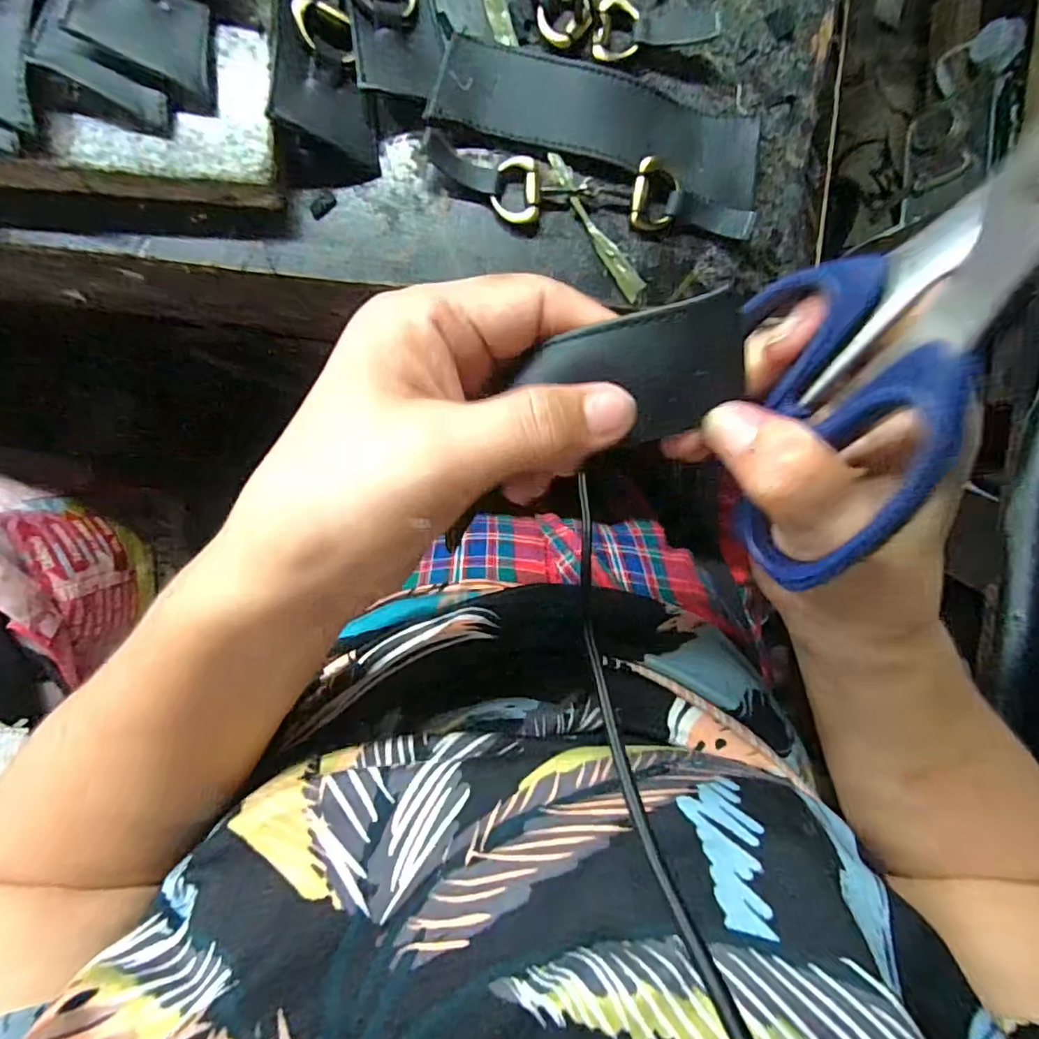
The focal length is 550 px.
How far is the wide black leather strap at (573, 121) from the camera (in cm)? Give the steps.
Opposite edges: (439, 70), (755, 165)
Physical size ≈ 13.1 cm
Size in the image = sqrt((755 - 439)^2 + (165 - 70)^2) = 330 px
Depth = focal length * physical size / size in the image = 550 * 13.1 / 330 = 21.8 cm
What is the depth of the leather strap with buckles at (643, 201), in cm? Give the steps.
Opposite edges: (439, 172), (756, 214)
Physical size ≈ 12.7 cm
Size in the image = sqrt((756 - 439)^2 + (214 - 172)^2) = 320 px
Depth = focal length * physical size / size in the image = 550 * 12.7 / 320 = 21.8 cm
